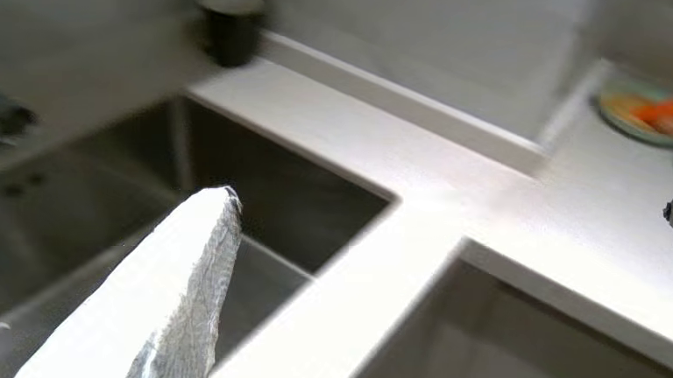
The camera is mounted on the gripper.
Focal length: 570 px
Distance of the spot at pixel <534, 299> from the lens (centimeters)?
67.3 centimeters

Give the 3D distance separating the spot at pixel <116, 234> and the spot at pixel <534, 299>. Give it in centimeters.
63.1 centimeters

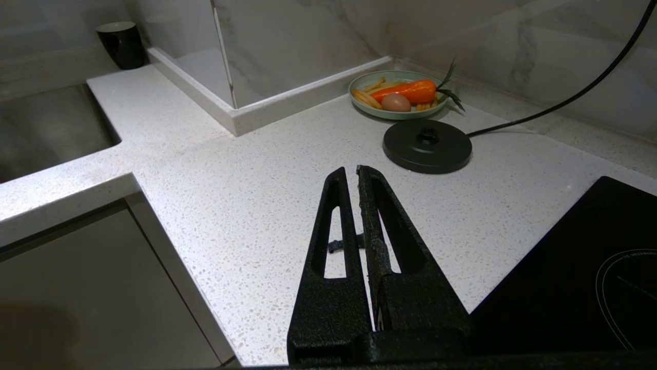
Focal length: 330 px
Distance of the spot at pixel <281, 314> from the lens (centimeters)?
32.8 centimeters

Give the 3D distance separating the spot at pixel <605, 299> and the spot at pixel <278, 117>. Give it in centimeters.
53.4 centimeters

